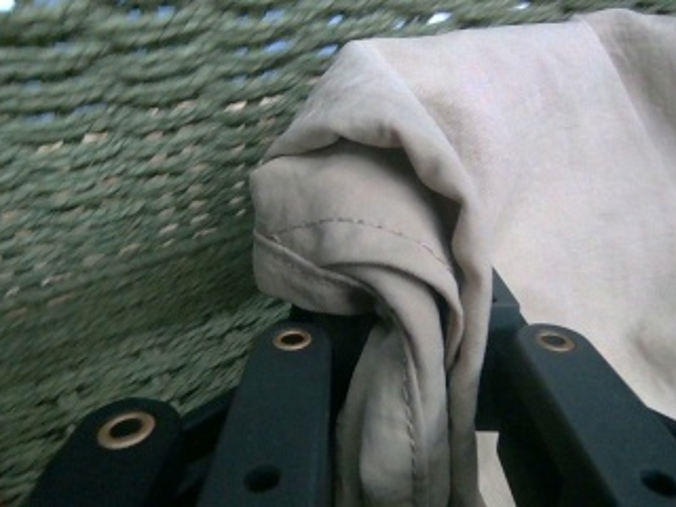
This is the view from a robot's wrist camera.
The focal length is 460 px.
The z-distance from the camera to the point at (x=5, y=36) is 0.095 metres.
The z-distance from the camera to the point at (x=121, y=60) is 0.110 metres.
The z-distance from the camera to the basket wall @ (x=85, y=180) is 0.131 metres.
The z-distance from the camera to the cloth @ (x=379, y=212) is 0.078 metres.
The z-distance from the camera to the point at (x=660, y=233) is 0.166 metres.
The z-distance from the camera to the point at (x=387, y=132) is 0.080 metres.
